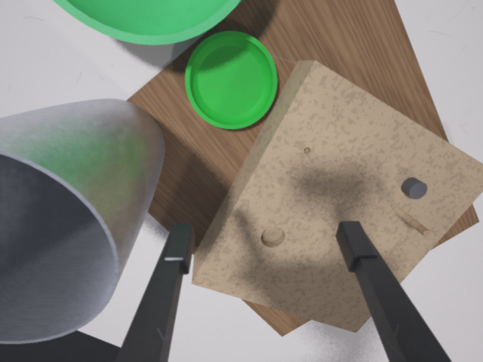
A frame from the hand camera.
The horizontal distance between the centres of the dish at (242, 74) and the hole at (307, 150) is 6.0 centimeters.
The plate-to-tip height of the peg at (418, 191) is 0.9 centimeters.
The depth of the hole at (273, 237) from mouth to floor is 0.8 centimeters.
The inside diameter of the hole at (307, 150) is 0.4 centimeters.
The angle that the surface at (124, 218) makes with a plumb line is 0°.
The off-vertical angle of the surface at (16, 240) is 1°.
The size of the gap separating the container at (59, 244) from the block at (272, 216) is 5.2 centimeters.
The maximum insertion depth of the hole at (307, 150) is 0.5 centimeters.
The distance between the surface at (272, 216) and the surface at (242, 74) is 9.8 centimeters.
